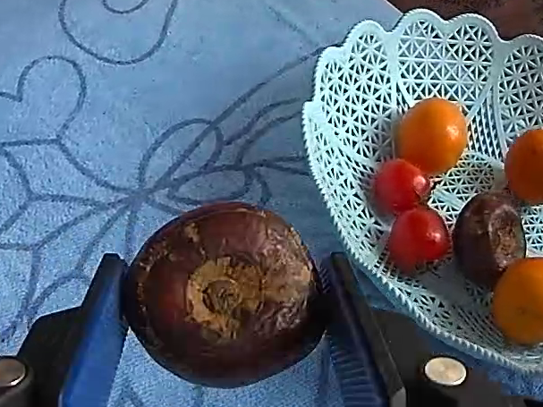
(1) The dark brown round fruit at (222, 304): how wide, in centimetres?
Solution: 4 cm
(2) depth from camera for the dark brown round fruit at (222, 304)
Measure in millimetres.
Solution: 104 mm
